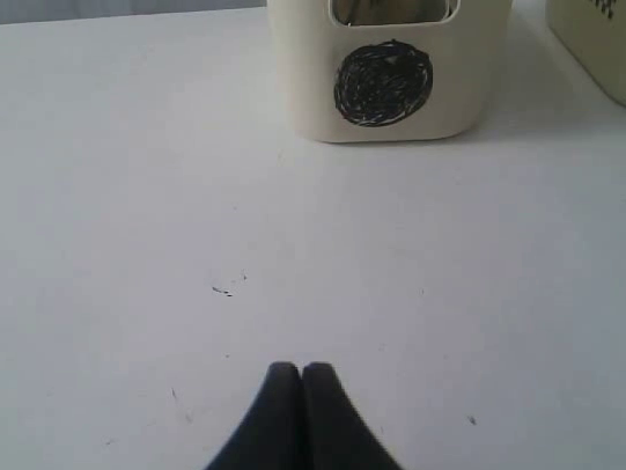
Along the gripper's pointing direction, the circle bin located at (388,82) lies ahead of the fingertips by 299 mm.
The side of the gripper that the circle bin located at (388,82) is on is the right.
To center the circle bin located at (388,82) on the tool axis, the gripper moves 62 mm right and 44 mm up.
